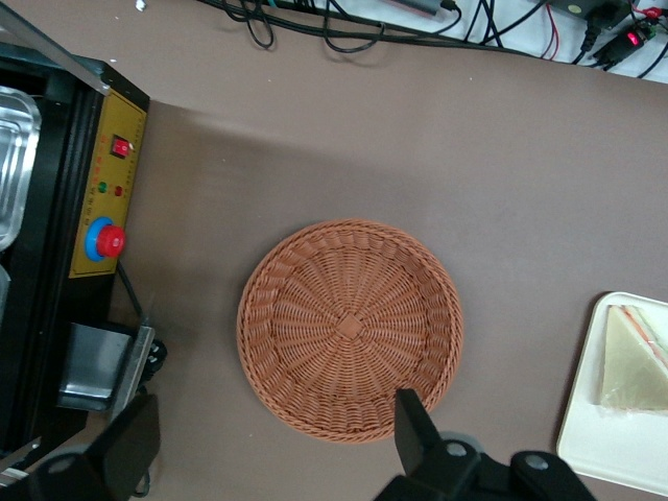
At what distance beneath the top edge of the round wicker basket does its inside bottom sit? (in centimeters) About 4.8 cm
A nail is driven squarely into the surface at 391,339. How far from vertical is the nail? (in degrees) About 2 degrees
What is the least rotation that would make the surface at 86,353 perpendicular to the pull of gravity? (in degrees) About 12 degrees
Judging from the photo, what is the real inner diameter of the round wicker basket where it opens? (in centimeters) About 27.3 cm
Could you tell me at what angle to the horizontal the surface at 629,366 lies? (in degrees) About 2 degrees
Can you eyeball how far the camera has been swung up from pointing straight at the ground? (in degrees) About 1 degree
